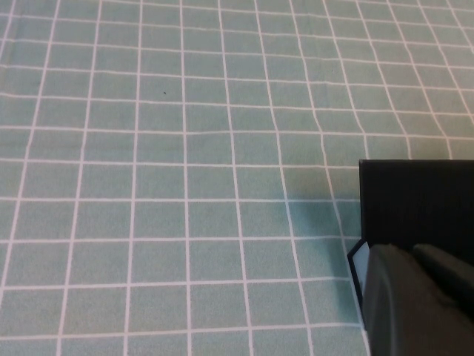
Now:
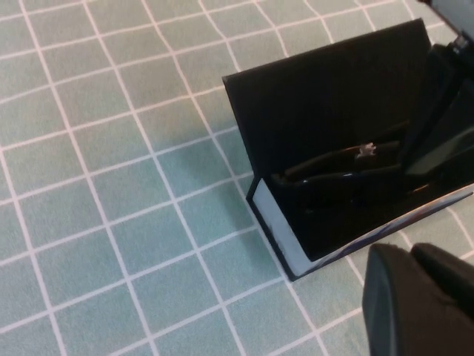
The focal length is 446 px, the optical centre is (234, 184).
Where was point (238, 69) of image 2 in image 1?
[368, 158]
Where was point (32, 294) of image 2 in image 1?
[180, 267]
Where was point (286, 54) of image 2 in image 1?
[410, 157]
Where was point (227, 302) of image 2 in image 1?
[312, 325]
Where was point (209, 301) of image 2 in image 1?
[299, 319]
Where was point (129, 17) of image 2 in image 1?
[296, 99]
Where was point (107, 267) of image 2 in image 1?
[233, 267]
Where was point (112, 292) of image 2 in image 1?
[232, 286]
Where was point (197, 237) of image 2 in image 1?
[302, 270]
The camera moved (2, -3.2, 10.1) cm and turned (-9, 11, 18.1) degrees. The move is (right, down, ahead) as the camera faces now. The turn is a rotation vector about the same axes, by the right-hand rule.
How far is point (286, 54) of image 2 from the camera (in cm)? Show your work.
In image 1: (410, 157)
Lens distortion: small
Corrected for the turn = (410, 157) rotated by (9, -11, -18.1) degrees = (295, 50)
Disparity in x = 295 - 286 = 9 px, too small to triangulate
Estimated depth ≈ 38.8 cm
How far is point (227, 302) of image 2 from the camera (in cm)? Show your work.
In image 1: (312, 325)
Lens distortion: small
Corrected for the turn = (312, 325) rotated by (9, -11, -18.1) degrees = (253, 234)
Disparity in y = 234 - 302 = -68 px
Pixels from centre = 234 - 184 = 50 px
Depth = (focal length · move down - pixels from centre · move ahead) / disparity = (446 · (-3.2) - 50 · 10.1) / (-68) = (-1427.2 - 505) / (-68) = -1932.2 / (-68) = 28.4 cm
